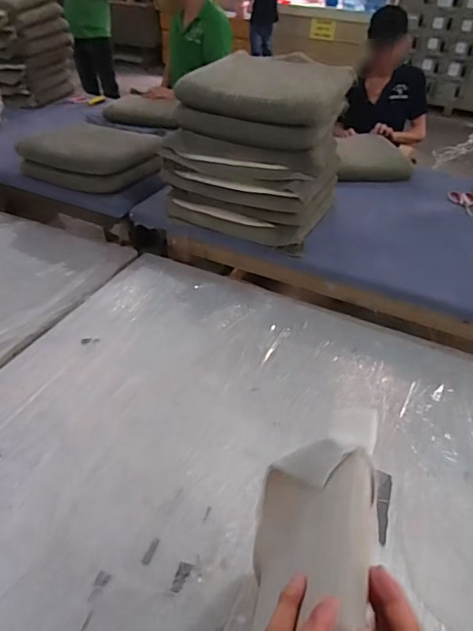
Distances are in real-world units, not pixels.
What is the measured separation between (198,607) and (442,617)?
0.415 metres

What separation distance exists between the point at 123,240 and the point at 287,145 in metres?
0.711

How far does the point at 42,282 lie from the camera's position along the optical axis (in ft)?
4.713

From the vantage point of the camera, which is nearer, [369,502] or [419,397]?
[369,502]

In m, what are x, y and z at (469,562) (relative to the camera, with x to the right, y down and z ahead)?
(0.428, 0.454, 0.850)

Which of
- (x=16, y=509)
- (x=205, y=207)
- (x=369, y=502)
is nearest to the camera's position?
(x=369, y=502)

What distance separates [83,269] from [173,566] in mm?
973

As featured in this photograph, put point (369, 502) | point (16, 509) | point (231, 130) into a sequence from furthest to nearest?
point (231, 130) > point (16, 509) > point (369, 502)

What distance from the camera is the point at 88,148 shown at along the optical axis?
1.593 m

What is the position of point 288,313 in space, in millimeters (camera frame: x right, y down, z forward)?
(155, -5, 1378)

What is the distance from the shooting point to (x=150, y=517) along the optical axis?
89.2 cm

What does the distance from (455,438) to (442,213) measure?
951 millimetres

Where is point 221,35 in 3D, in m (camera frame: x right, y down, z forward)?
(-0.078, -1.439, 2.376)

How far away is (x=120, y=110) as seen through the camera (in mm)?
2212

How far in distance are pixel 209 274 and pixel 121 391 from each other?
1.929 ft

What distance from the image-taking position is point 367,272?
1470 mm

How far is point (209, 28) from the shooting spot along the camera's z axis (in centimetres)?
231.7

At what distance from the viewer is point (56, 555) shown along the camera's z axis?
32.42 inches

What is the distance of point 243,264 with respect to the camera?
1511 mm

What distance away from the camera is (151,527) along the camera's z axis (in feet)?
2.881

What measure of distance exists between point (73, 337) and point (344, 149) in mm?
1192

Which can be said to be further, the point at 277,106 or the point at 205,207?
the point at 205,207

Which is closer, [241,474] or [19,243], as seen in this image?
[241,474]
